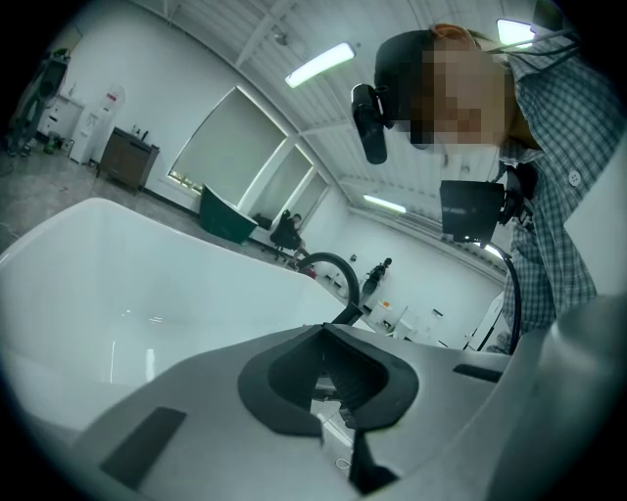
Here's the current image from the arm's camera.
In this photo, of the surface at (243, 123) and the surface at (273, 175), the more distant one is the surface at (273, 175).
In this photo, of the surface at (259, 223) and the surface at (221, 319), the more distant one is the surface at (259, 223).
In this photo, of the surface at (396, 284) and the surface at (427, 174), the more distant one is the surface at (396, 284).
The range from the camera to the surface at (280, 280) is 3.5 ft.
